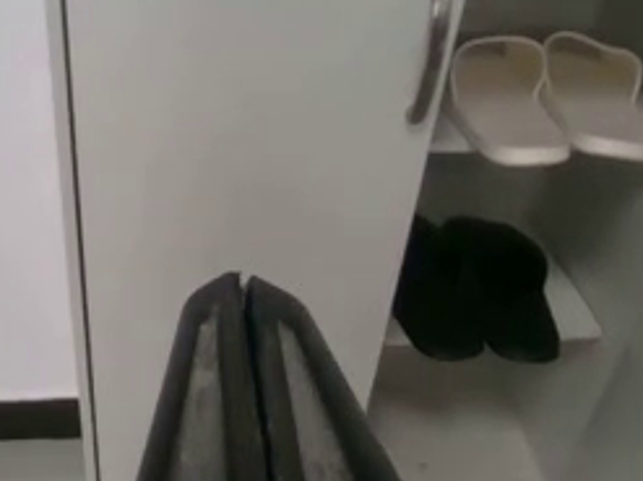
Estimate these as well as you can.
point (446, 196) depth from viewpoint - 43 in
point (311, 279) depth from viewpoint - 29 in
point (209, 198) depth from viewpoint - 26 in
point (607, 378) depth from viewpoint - 37 in
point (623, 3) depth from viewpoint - 38 in
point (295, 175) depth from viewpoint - 27 in
